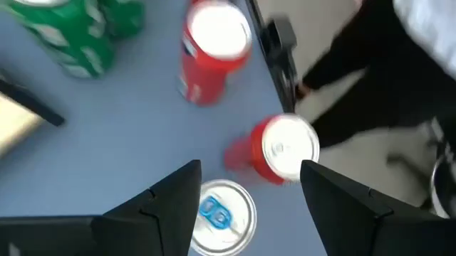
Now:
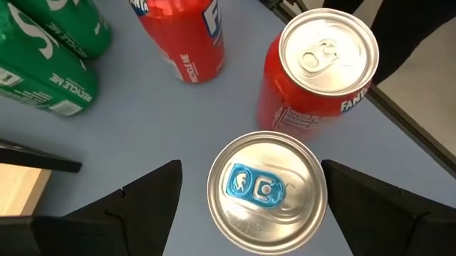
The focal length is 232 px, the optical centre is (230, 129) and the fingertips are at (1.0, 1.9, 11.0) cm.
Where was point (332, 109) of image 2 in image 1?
[276, 181]
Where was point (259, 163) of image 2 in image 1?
[223, 200]
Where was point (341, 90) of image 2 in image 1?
[286, 174]
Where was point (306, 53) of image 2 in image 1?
[278, 142]
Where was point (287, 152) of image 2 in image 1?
[241, 201]
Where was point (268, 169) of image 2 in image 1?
[226, 206]
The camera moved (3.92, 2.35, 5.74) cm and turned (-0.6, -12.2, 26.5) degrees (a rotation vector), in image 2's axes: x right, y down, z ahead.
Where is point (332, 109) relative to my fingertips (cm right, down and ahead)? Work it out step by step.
In image 1: (276, 181)
Lens distortion: small
With the camera's turn undone = (276, 181) rotated by (0.6, 12.2, -26.5) degrees = (348, 143)
Disparity in y = 143 - 109 = 34 px
Pixels from centre = 143 - 129 = 14 px
Depth = (focal length * move down - pixels from centre * move ahead) / disparity = (232 * 2.35 - 14 * 5.74) / 34 = (545.2 - 80.36) / 34 = 464.84 / 34 = 13.7 cm
Right of the camera = (x - centre x) * depth / focal length = (332 - 230) * 13.7 / 232 = 6.0 cm
Down from the camera = (y - centre y) * depth / focal length = (109 - 129) * 13.7 / 232 = -1.2 cm
From the fingertips = (right, down, depth) - fingertips = (6.0, -1.2, 13.7) - (1.0, 1.9, 11.0) = (5.0, -3.1, 2.7) cm
Would closing now pinch that exact spot? no
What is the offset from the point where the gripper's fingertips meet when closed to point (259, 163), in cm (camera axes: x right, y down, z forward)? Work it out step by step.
In image 1: (223, 200)
Lens distortion: small
With the camera's turn undone = (223, 200) rotated by (0.6, 12.2, -26.5) degrees = (304, 184)
Disparity in x = 304 - 259 = 45 px
Pixels from centre = 304 - 230 = 74 px
Depth = (focal length * move right - pixels from centre * move ahead) / disparity = (232 * 3.92 - 74 * 5.74) / 45 = (909.44 - 424.76) / 45 = 484.68 / 45 = 10.8 cm
Right of the camera = (x - centre x) * depth / focal length = (259 - 230) * 10.8 / 232 = 1.4 cm
Down from the camera = (y - centre y) * depth / focal length = (163 - 129) * 10.8 / 232 = 1.6 cm
From the fingertips = (right, down, depth) - fingertips = (1.4, 1.6, 10.8) - (1.0, 1.9, 11.0) = (0.4, -0.3, -0.2) cm
Would closing now pinch that exact spot? yes
